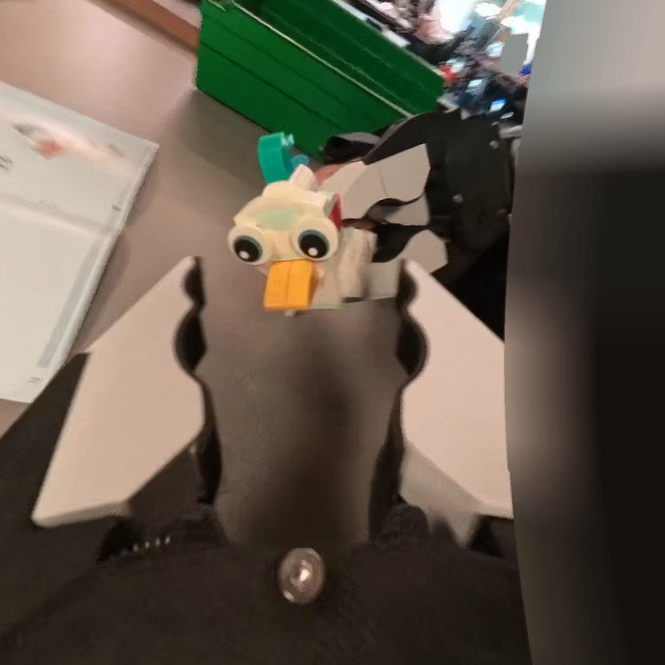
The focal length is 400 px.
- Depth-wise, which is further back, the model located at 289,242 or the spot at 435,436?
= model located at 289,242
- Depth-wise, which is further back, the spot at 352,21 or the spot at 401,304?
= spot at 352,21
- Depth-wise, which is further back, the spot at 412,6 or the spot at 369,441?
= spot at 412,6
